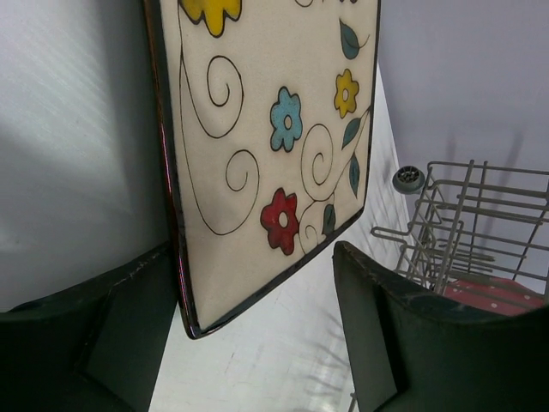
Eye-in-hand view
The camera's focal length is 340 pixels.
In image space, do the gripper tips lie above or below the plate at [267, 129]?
In the photo, the gripper tips are below the plate at [267, 129].

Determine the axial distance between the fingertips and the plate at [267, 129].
I'd say 2.2 in.

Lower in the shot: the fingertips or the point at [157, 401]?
In the shot, the point at [157, 401] appears lower than the fingertips.

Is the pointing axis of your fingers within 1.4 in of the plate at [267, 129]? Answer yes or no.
yes

